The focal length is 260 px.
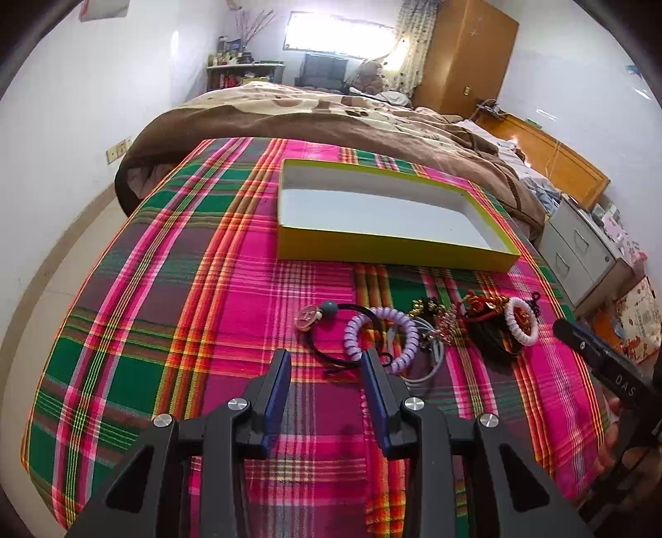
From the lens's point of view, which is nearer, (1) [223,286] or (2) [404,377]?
(2) [404,377]

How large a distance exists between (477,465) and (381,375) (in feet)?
0.168

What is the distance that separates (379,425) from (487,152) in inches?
62.60

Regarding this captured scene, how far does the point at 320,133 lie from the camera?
67.3cm

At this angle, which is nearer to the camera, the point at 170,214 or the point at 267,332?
the point at 267,332

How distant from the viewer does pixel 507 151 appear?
3.856 ft

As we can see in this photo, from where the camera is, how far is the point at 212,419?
66 mm

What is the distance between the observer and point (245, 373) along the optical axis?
0.467 ft

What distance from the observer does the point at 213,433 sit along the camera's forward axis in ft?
0.199

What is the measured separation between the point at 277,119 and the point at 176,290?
0.724 metres

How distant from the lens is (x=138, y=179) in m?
0.650

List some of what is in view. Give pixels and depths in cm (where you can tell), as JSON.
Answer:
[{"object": "shallow yellow box", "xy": [393, 248], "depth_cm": 21.1}, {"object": "lilac spiral bracelet", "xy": [381, 337]}, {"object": "brown blanket", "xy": [331, 116], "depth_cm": 76.1}, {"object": "white spiral bracelet", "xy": [522, 325]}, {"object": "black band", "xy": [492, 344]}, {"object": "plaid cloth", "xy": [248, 290], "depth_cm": 18.3}]

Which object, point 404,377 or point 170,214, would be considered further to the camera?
point 170,214

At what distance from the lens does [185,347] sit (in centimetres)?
14.3

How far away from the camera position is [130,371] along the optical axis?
0.396ft

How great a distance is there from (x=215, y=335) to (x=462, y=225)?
328mm

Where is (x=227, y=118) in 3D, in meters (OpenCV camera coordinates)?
(-0.317, -0.538, 0.623)

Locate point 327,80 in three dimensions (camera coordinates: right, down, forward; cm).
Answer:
(-0.1, -216.0, 196.4)
